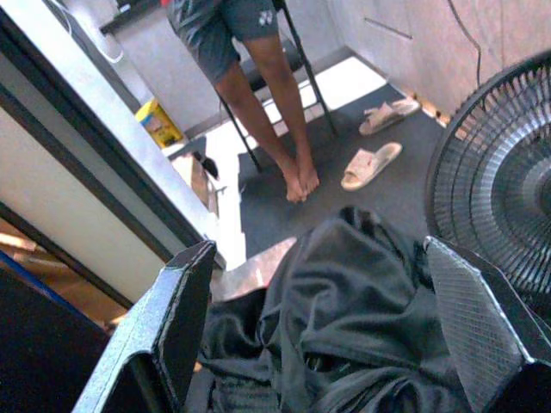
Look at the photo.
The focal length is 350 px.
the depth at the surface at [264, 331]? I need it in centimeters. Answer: Approximately 33.9cm
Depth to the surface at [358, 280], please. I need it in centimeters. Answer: Approximately 33.4cm
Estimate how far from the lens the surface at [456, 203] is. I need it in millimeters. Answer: Approximately 434mm
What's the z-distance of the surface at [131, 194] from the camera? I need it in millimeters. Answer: Approximately 1008mm
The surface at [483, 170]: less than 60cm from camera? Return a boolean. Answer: True
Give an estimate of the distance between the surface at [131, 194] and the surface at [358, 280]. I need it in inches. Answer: Approximately 33.3in
